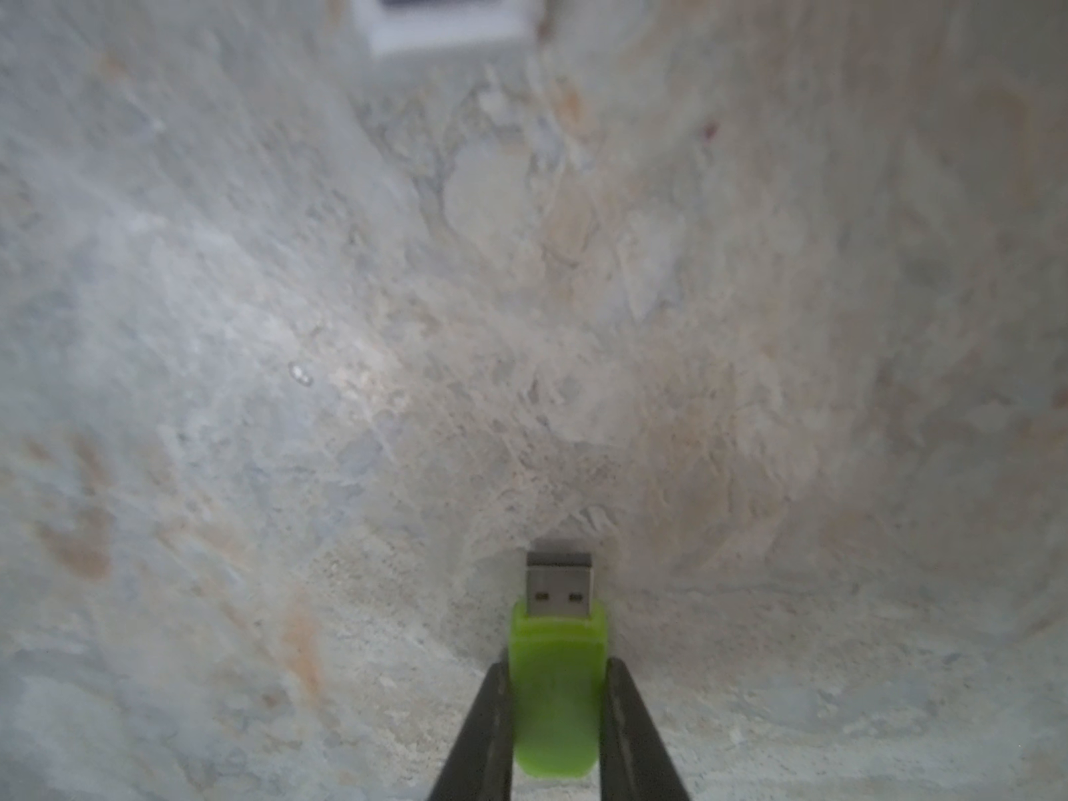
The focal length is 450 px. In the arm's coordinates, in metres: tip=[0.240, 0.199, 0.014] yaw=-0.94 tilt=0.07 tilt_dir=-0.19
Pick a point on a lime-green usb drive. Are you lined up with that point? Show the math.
Lime-green usb drive: at (559, 629)
Spot straight below the gripper: (559, 680)
Gap right in the picture ≈ 0.000 m
Gap up in the picture ≈ 0.019 m
Picture right, in the arm's axes = (cos(yaw), sin(yaw)) = (cos(-0.94), sin(-0.94)) = (0.590, -0.808)
Picture up, in the arm's axes = (-sin(yaw), cos(yaw)) = (0.808, 0.590)
Move = gap right * picture right + gap up * picture up = 0.000 * (0.590, -0.808) + 0.019 * (0.808, 0.590) = (0.015, 0.011) m
New position = tip + move = (0.240, 0.199) + (0.015, 0.011) = (0.255, 0.210) m
Length of the move = sqrt(0.015^2 + 0.011^2) = 0.019 m
Lined up (within 0.02 m)? 0.019 < 0.02, so yes
